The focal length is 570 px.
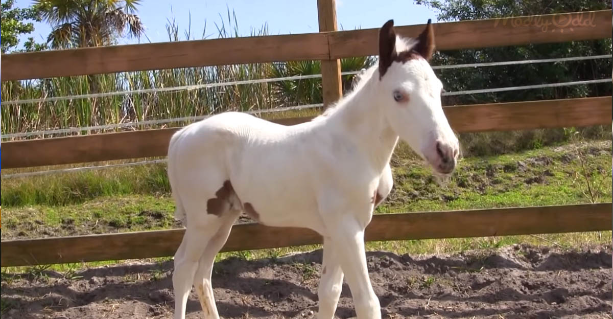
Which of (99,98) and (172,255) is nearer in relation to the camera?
(172,255)

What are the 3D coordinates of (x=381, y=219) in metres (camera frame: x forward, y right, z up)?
(4.14, 0.55, -0.43)

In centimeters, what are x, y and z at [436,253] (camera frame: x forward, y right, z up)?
(451, 103, -74)

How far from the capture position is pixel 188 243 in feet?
10.6

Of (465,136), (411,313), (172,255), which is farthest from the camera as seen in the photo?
(465,136)

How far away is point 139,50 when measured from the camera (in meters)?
4.04

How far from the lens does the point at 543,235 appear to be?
4.98m

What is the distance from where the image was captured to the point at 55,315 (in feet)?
12.1

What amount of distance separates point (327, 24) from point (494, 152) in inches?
176

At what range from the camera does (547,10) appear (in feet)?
35.8

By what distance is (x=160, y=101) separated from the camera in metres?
7.89

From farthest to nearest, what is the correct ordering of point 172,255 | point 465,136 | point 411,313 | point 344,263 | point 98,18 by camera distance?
point 98,18, point 465,136, point 172,255, point 411,313, point 344,263

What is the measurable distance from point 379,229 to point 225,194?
1394 mm

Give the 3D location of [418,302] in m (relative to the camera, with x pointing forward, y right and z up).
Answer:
(3.70, 0.73, -0.93)

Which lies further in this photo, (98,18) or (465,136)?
(98,18)

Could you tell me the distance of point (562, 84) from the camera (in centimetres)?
729

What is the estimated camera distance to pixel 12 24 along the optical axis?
1909 centimetres

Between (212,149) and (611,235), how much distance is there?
3.51 metres

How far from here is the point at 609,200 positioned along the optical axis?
5715mm

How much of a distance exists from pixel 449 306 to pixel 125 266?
8.00 ft

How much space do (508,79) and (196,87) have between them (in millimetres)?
6977

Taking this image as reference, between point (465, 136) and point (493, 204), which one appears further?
point (465, 136)

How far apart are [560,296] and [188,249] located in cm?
238
